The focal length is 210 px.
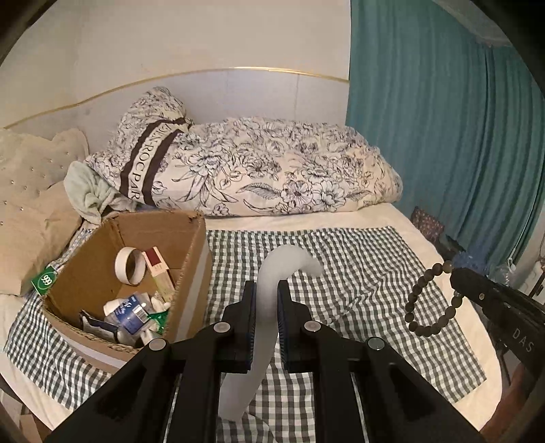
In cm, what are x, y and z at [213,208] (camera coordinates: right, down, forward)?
(-15.1, -7.5, 61.2)

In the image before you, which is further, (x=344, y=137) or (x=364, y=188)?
(x=344, y=137)

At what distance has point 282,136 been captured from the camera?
0.788m

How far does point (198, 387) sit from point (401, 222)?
0.802 m

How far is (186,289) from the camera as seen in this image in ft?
0.800

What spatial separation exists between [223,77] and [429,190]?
1.912 metres

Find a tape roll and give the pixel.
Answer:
(129,266)

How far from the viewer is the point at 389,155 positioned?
1.300 m

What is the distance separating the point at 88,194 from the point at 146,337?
65.2 cm

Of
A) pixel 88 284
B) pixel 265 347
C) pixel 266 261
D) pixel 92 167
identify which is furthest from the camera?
pixel 92 167

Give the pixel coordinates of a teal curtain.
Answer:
(442,136)

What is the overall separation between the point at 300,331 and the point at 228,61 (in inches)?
55.39

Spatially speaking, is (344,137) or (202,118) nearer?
(344,137)

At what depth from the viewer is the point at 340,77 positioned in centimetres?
98.2

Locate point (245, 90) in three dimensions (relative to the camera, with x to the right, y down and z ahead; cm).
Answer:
(-11.3, -87.0, 105.4)

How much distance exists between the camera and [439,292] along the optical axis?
362 millimetres

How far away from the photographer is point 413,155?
1285 millimetres

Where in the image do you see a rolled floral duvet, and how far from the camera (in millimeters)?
(272, 170), 640 millimeters

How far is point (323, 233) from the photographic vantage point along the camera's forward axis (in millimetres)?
571

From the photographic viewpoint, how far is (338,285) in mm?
434

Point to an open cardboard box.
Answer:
(191, 245)
